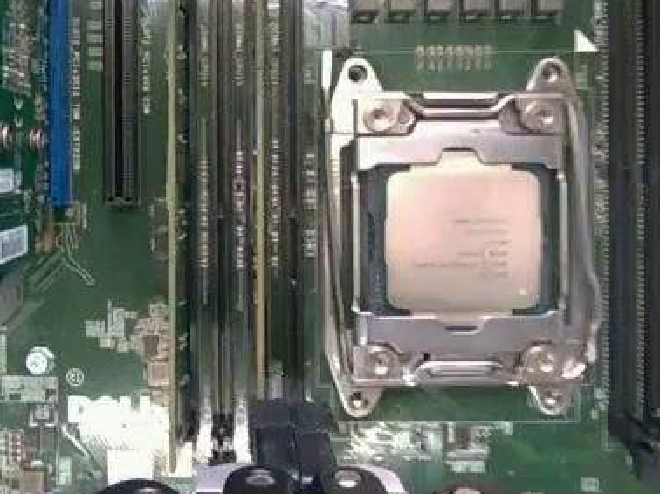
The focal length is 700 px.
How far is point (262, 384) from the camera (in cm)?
19.8
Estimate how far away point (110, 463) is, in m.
0.202
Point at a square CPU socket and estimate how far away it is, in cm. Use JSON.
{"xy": [465, 217], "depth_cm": 19.3}
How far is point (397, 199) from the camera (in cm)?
19.3
